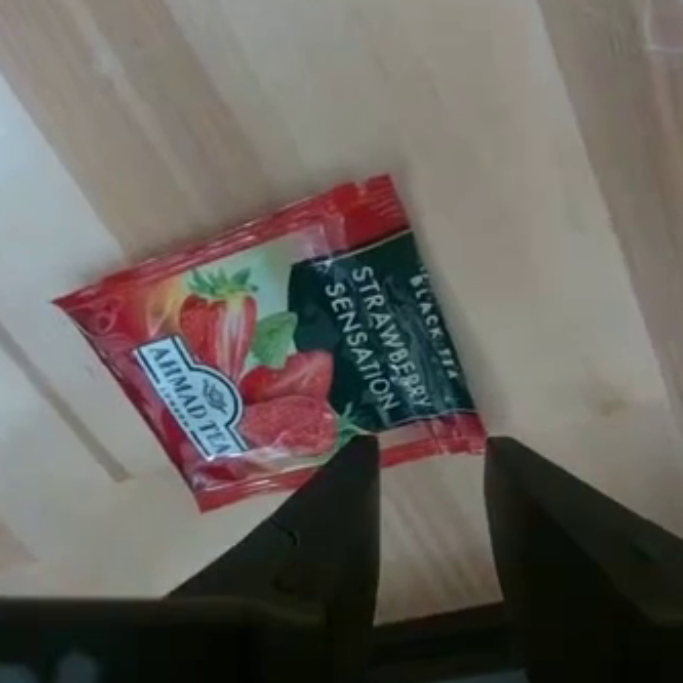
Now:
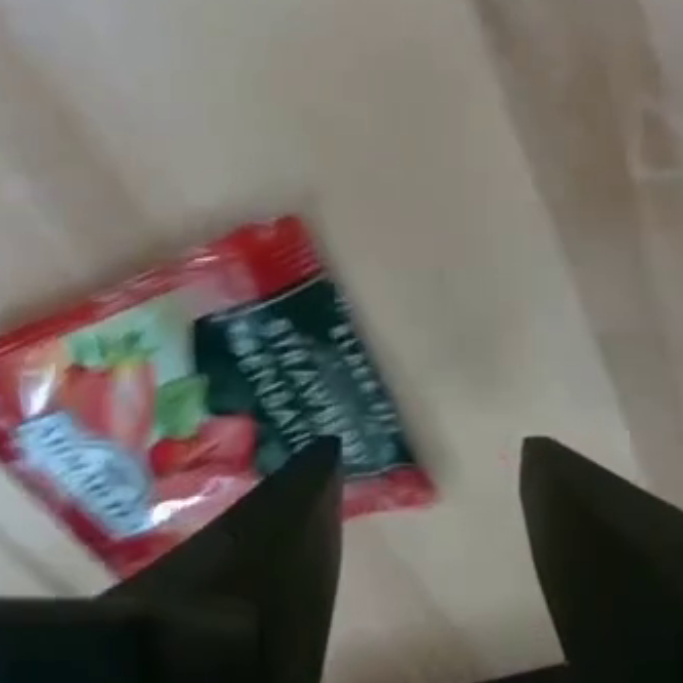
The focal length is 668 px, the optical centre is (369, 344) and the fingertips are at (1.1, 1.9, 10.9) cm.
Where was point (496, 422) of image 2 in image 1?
[542, 363]
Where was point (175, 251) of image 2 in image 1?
[285, 204]
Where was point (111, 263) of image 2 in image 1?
[233, 213]
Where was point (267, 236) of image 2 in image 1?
[361, 194]
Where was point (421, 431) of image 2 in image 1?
[478, 376]
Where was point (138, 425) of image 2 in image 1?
[237, 354]
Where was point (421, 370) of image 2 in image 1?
[481, 318]
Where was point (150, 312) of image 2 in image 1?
[259, 255]
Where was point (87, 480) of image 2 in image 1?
[188, 401]
